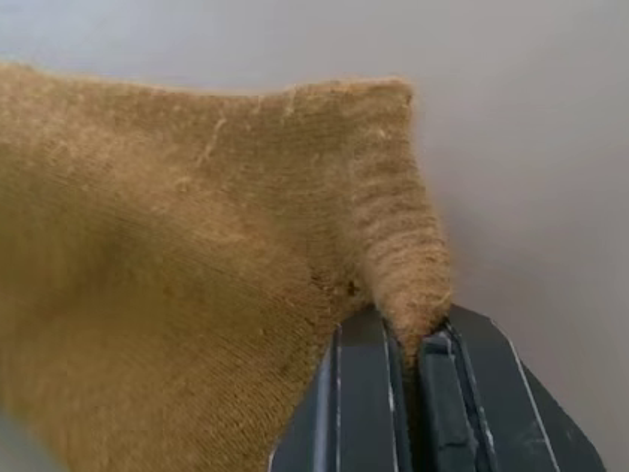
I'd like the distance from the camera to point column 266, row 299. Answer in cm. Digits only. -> 10.0
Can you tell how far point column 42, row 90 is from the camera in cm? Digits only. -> 12.7
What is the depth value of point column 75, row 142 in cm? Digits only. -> 11.7
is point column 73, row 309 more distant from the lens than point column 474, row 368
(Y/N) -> Y
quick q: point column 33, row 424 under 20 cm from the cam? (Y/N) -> Y
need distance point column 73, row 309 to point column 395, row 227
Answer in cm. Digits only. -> 5.9
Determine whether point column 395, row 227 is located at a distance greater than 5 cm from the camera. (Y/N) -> Y
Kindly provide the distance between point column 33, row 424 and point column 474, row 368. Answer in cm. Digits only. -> 7.2
